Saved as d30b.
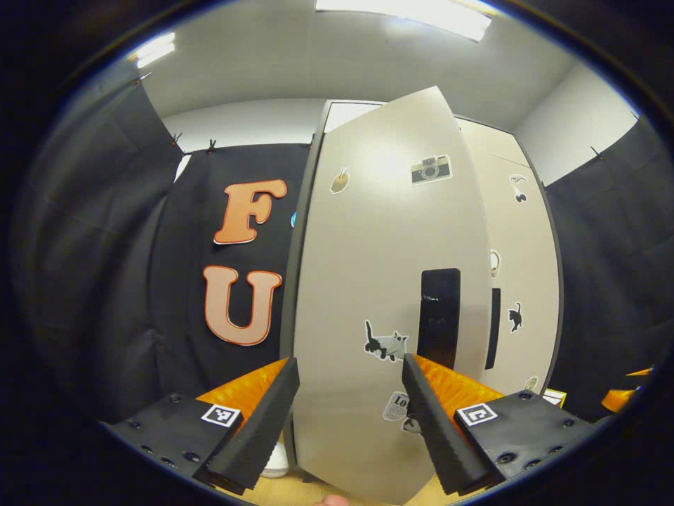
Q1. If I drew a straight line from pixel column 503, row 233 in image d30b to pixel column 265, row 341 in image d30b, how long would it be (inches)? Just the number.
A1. 33

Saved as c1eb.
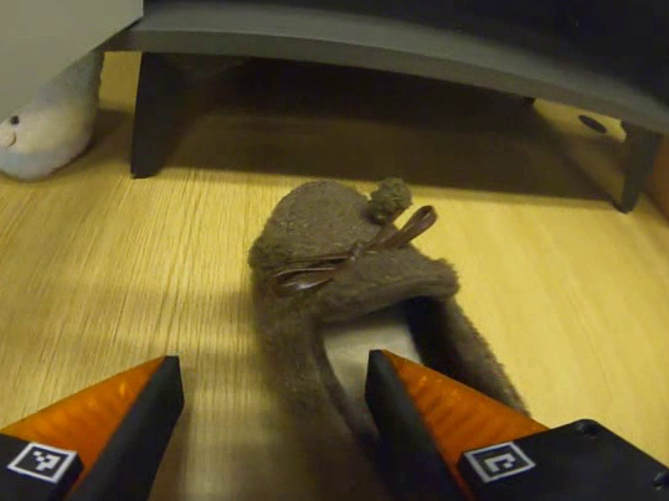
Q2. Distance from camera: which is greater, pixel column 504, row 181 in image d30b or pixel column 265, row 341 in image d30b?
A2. pixel column 265, row 341 in image d30b

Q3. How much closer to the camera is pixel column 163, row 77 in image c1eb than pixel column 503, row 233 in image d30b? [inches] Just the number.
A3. 4

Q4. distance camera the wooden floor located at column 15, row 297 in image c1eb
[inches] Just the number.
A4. 8

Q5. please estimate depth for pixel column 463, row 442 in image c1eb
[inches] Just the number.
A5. 4

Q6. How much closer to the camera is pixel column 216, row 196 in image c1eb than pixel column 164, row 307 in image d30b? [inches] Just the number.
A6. 17

